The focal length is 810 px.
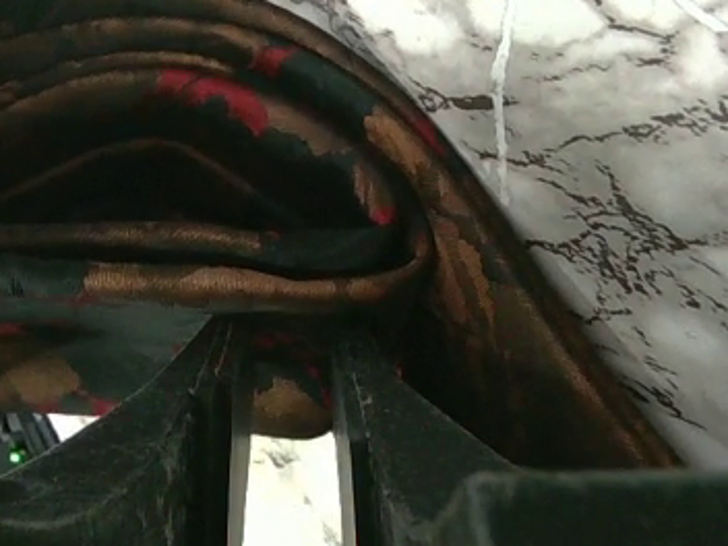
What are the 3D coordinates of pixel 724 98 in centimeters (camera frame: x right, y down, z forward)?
(4.1, -2.0, 9.3)

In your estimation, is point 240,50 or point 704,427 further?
point 240,50

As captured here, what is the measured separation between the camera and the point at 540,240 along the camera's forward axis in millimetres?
122

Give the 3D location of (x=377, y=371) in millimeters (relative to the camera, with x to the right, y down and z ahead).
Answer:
(2, 13, 111)

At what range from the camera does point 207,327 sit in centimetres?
13.0

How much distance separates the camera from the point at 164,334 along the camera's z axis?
0.130 meters

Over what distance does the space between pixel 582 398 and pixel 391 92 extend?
5.9cm

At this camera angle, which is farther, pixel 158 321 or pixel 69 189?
pixel 69 189

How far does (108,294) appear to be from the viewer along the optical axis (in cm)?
11.3

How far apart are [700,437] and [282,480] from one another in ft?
0.434

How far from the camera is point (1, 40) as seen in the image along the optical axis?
0.430ft

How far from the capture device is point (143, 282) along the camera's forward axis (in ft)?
0.374

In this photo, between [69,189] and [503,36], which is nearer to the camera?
[503,36]

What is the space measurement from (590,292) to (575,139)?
2.2cm

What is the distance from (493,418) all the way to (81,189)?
8.3 centimetres

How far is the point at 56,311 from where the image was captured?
0.385 feet

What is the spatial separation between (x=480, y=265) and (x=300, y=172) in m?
0.036

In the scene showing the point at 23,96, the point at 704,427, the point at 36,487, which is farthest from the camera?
the point at 23,96

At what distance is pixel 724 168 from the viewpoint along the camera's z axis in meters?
0.096

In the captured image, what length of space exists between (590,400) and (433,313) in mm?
31

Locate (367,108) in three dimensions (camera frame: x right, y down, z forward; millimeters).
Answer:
(0, -28, 135)

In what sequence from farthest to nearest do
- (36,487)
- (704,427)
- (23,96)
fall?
(23,96), (704,427), (36,487)

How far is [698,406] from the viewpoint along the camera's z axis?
10.7 centimetres
